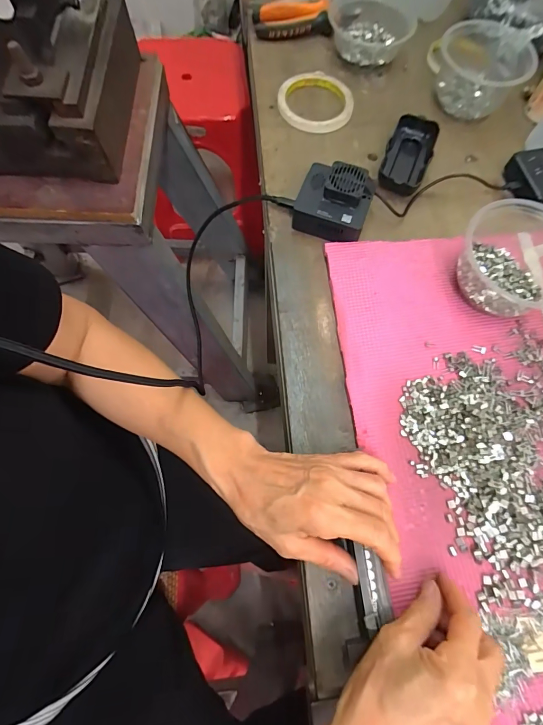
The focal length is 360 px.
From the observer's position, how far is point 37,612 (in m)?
0.265

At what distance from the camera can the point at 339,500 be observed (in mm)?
258

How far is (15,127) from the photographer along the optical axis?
0.417 meters

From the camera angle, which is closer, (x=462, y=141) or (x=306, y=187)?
(x=306, y=187)

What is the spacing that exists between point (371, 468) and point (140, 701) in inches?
15.26

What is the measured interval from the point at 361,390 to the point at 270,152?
0.321 meters

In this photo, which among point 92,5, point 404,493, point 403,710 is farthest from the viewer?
point 92,5

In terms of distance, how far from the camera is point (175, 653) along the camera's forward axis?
45.0cm

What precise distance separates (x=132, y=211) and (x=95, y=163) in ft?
0.209

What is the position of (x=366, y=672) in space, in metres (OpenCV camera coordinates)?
(0.061, 0.198, 0.230)

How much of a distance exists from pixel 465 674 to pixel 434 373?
8.94 inches

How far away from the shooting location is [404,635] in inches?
9.48

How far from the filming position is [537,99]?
18.00 inches

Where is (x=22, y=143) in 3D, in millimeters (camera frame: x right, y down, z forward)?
(-289, -256, 440)

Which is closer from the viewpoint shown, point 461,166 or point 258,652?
point 461,166

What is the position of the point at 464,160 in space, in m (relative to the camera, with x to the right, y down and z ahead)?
(0.249, -0.258, 0.457)

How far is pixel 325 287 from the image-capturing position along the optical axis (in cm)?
39.0

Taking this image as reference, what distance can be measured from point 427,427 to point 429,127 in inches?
14.66

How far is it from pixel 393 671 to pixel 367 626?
0.045m

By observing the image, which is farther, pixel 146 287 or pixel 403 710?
pixel 146 287

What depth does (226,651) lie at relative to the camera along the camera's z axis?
0.844m

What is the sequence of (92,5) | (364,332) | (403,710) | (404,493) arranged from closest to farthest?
(403,710), (404,493), (364,332), (92,5)

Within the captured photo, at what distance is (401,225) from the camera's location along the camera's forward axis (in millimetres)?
421
